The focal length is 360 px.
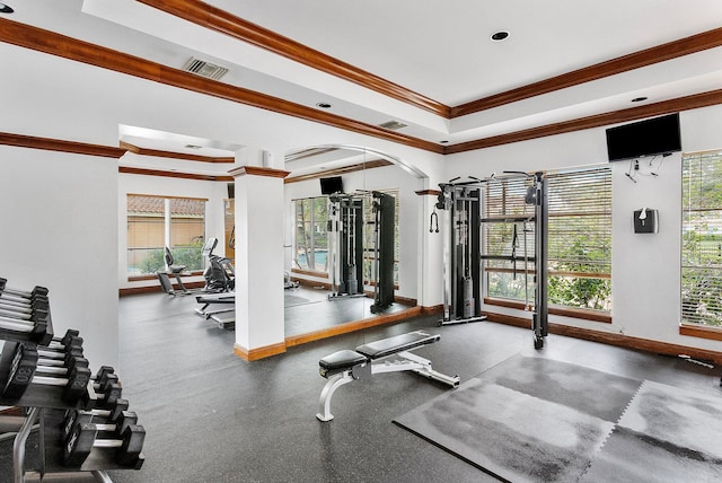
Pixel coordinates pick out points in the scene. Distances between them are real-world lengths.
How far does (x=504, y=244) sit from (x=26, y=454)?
5562mm

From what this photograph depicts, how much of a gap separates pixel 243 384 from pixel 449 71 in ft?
12.2

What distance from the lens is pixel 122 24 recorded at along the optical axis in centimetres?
237

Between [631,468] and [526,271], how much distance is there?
2547 mm

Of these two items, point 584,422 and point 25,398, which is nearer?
point 25,398

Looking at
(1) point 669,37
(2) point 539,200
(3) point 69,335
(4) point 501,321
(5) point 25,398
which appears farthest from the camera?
(4) point 501,321

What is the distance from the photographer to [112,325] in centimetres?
291

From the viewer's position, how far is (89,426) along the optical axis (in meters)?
1.47

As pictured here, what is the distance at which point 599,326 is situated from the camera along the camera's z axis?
4555 mm

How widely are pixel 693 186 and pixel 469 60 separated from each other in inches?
112

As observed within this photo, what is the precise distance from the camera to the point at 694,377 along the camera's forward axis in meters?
3.39

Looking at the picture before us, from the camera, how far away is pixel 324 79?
3506 millimetres

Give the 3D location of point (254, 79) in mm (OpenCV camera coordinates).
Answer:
(-949, -1441, 3195)

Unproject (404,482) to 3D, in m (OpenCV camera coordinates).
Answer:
(0.24, 1.34, 1.99)

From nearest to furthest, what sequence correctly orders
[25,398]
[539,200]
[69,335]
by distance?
[25,398] < [69,335] < [539,200]

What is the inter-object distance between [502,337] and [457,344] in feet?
2.42

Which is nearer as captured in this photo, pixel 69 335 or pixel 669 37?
pixel 69 335

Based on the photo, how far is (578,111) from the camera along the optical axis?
13.7 ft

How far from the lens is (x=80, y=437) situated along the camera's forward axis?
4.68 ft

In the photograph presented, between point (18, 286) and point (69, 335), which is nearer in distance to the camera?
point (69, 335)

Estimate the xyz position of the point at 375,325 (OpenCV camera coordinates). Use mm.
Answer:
(213, 1272, 5434)

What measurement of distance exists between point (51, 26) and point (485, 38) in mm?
3310

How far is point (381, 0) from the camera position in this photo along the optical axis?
2.61 meters
